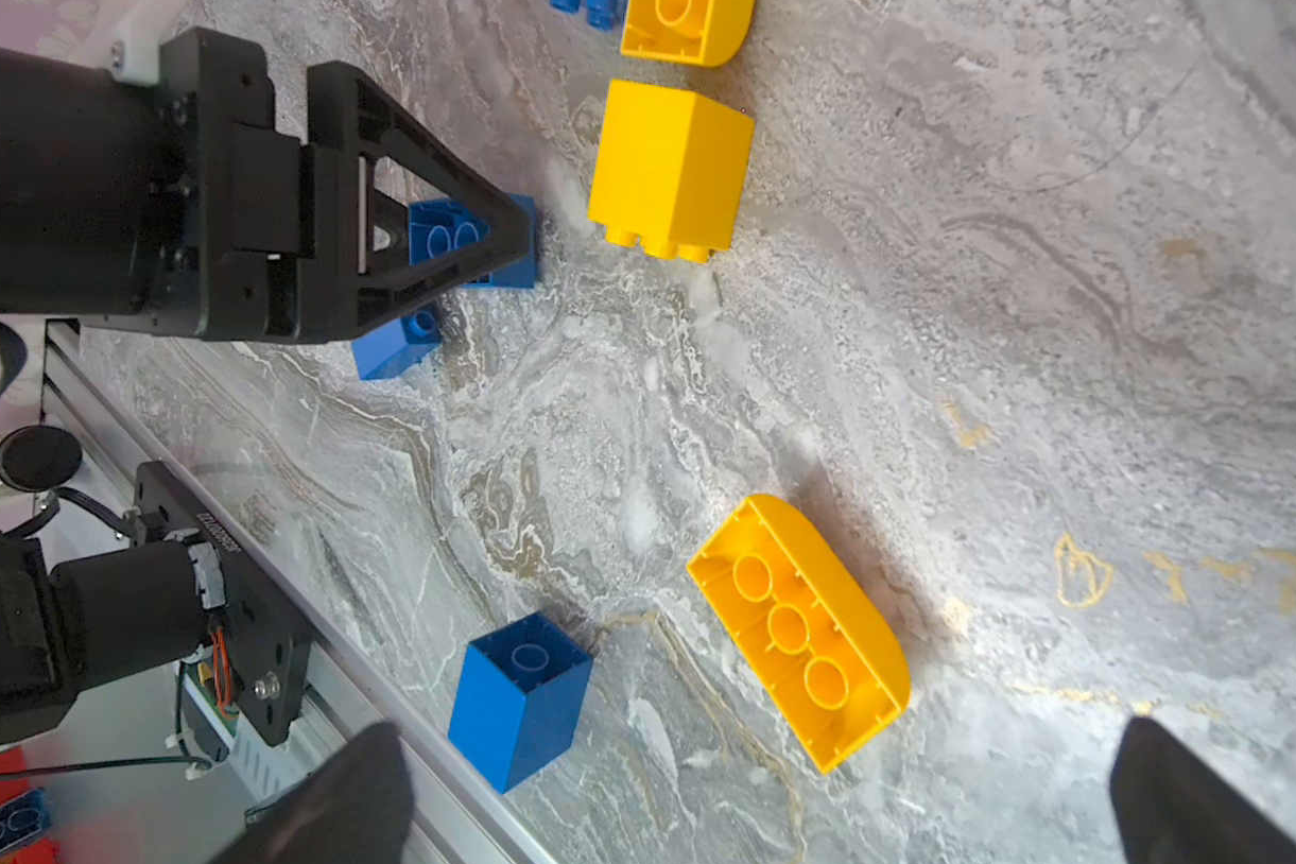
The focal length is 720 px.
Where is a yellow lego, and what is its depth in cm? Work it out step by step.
Position in the image: (815, 641)
Opposite edges: (748, 661), (859, 587)
Apparent span = √((859 − 748)² + (661 − 587)²) = 133 px
Actual span ≈ 3.8 cm
Distance from the camera = focal length × actual span / apparent span = 720 × 3.8 / 133 = 20.6 cm
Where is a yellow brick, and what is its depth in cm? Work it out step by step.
Position in the image: (674, 141)
Opposite edges: (596, 160), (742, 185)
Apparent span = √((742 − 596)² + (185 − 160)²) = 148 px
Actual span ≈ 4.4 cm
Distance from the camera = focal length × actual span / apparent span = 720 × 4.4 / 148 = 21.4 cm
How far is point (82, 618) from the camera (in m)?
0.356
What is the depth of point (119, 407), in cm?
49.5
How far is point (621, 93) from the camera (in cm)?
20.8
